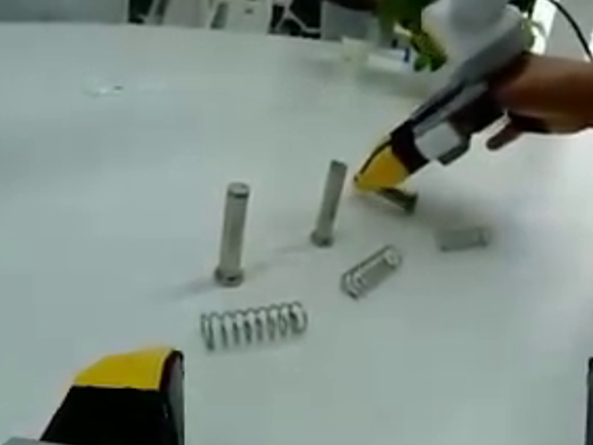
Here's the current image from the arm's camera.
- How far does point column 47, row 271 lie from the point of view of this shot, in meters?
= 0.218
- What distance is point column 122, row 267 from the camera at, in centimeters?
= 23.9
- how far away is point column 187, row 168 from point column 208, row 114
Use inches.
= 6.5
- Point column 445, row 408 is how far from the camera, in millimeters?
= 189
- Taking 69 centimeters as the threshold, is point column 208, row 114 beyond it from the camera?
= no
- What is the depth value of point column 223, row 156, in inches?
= 16.1
